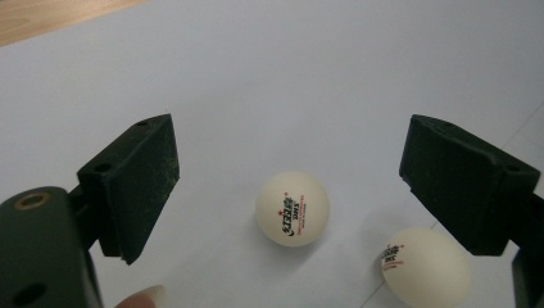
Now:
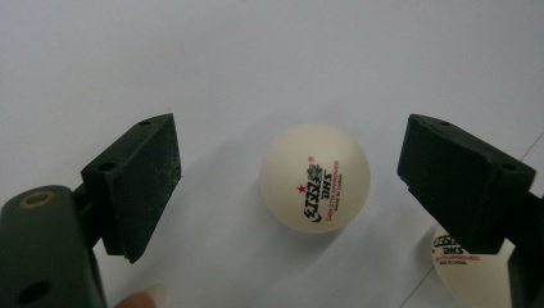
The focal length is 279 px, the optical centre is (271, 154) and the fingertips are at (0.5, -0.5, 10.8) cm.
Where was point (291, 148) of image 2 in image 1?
[275, 186]
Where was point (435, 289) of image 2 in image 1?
[388, 295]
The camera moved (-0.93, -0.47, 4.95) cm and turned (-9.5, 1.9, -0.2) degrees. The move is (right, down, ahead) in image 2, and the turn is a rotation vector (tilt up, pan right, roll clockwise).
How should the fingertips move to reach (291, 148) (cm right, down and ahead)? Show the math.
Same point in image 1: (275, 186)
Lens distortion: small
With the camera's turn undone = (275, 186) rotated by (9.5, -1.9, 0.2) degrees = (266, 140)
Shift in x = 266 - 291 = -25 px
Pixels from centre = 266 - 271 = -5 px
Depth = (focal length * move right - pixels from centre * move ahead) / shift = (279 * (-0.93) - (-5) * 4.95) / (-25) = (-259.47 - (-24.75)) / (-25) = -234.72 / (-25) = 9.4 cm
Right of the camera = (x - centre x) * depth / focal length = (291 - 271) * 9.4 / 279 = 0.7 cm
Down from the camera = (y - centre y) * depth / focal length = (148 - 154) * 9.4 / 279 = -0.2 cm
Offset = (right, down, depth) - fingertips = (0.7, -0.2, 9.4) - (0.5, -0.5, 10.8) = (0.2, 0.3, -1.4) cm
Would the fingertips close on that exact spot? yes
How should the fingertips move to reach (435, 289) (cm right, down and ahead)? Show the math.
Same point in image 1: (388, 295)
Lens distortion: small
With the camera's turn undone = (388, 295) rotated by (9.5, -1.9, 0.2) degrees = (370, 240)
Shift in x = 370 - 435 = -65 px
Pixels from centre = 370 - 271 = 99 px
Depth = (focal length * move right - pixels from centre * move ahead) / shift = (279 * (-0.93) - 99 * 4.95) / (-65) = (-259.47 - 490.05) / (-65) = -749.52 / (-65) = 11.5 cm
Right of the camera = (x - centre x) * depth / focal length = (435 - 271) * 11.5 / 279 = 6.8 cm
Down from the camera = (y - centre y) * depth / focal length = (289 - 154) * 11.5 / 279 = 5.6 cm
Offset = (right, down, depth) - fingertips = (6.8, 5.6, 11.5) - (0.5, -0.5, 10.8) = (6.3, 6.1, 0.7) cm
Would the fingertips close on that exact spot? no
